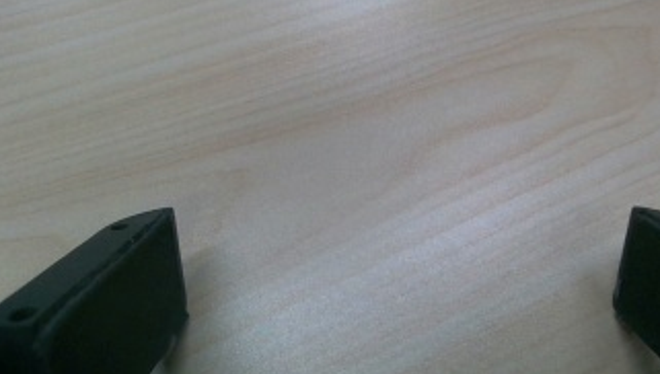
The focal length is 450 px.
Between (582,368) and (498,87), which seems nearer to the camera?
(582,368)

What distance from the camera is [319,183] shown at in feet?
0.437

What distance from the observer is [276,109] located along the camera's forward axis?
5.61 inches

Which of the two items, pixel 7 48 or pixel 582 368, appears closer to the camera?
pixel 582 368

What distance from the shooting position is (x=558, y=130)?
140mm

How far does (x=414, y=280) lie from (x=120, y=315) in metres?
0.075

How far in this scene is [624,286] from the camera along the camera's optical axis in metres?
0.092

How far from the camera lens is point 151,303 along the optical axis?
80mm

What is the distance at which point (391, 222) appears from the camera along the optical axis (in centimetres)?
12.8

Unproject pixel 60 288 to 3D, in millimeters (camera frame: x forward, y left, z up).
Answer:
(63, 37, -14)

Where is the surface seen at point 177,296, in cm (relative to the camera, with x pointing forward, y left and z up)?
(9.0, 3.0, -2.2)

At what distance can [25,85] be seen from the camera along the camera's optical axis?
143 millimetres

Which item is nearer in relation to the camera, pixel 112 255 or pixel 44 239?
pixel 112 255

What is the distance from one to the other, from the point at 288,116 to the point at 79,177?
0.210 ft

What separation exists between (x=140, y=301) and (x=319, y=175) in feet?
0.223

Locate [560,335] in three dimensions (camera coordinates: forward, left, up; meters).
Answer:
(0.115, -0.061, -0.040)

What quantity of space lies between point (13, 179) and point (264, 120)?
0.074 meters

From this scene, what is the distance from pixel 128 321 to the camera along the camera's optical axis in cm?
7.3

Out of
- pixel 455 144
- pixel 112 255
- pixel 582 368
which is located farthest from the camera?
pixel 455 144

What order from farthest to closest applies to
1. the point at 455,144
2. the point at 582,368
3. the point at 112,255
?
the point at 455,144 > the point at 582,368 > the point at 112,255

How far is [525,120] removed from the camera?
142 millimetres

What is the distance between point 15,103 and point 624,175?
18.8 cm

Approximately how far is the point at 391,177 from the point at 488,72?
53 mm
